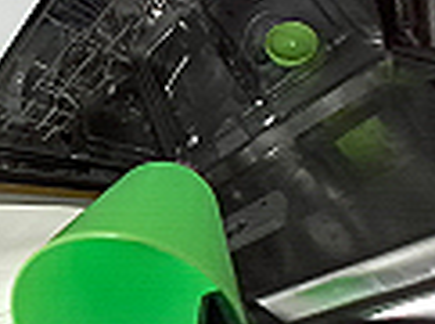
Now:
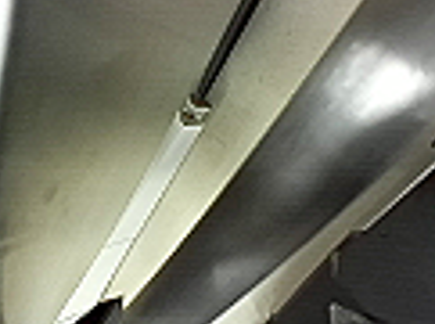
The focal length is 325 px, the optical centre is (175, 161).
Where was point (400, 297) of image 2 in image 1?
out of view
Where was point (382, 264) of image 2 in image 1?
out of view
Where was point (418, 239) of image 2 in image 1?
out of view
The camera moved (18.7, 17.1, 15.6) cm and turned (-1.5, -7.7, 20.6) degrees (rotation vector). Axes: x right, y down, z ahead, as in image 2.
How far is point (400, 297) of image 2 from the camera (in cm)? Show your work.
In image 1: out of view, so can't triangulate
Estimated depth ≈ 35.3 cm
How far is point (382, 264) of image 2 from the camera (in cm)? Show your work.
In image 1: out of view, so can't triangulate
Estimated depth ≈ 36.3 cm
